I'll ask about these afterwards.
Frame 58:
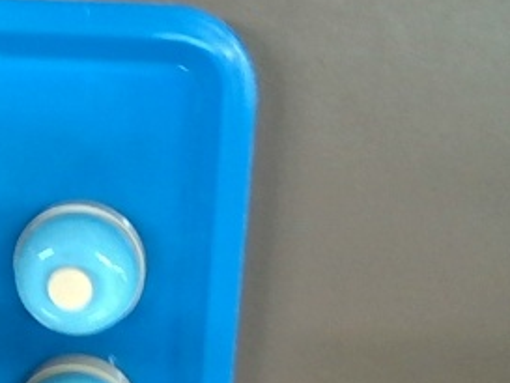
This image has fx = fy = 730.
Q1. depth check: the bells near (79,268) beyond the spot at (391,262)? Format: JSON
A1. {"result": false}

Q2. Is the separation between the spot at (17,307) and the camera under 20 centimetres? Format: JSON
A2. {"result": false}

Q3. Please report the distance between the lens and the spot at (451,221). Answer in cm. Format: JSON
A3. {"result_cm": 36.8}

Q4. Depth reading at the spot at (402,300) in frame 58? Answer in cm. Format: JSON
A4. {"result_cm": 37.3}

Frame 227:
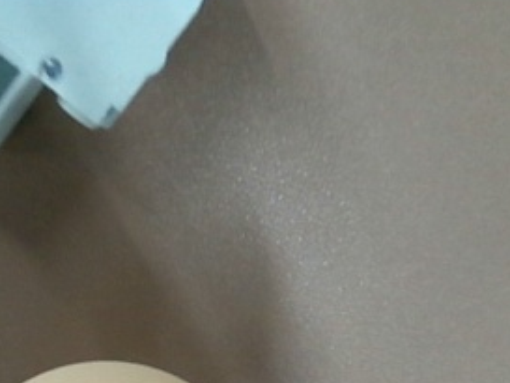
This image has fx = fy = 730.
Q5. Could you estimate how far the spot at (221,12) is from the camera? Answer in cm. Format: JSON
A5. {"result_cm": 16.1}

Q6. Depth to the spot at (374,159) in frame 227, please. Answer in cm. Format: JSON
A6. {"result_cm": 17.2}

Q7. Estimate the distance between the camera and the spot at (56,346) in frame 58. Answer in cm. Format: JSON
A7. {"result_cm": 35.8}

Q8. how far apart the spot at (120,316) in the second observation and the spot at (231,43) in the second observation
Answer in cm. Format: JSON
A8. {"result_cm": 6.7}

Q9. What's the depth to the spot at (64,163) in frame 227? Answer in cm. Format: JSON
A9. {"result_cm": 16.0}

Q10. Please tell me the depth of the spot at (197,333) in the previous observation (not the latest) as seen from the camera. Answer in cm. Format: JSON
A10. {"result_cm": 34.8}

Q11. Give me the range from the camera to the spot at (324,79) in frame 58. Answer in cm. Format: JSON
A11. {"result_cm": 35.1}

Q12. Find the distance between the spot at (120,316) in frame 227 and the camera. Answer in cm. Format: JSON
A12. {"result_cm": 16.8}

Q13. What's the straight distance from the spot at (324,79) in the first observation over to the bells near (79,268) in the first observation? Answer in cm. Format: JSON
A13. {"result_cm": 14.3}

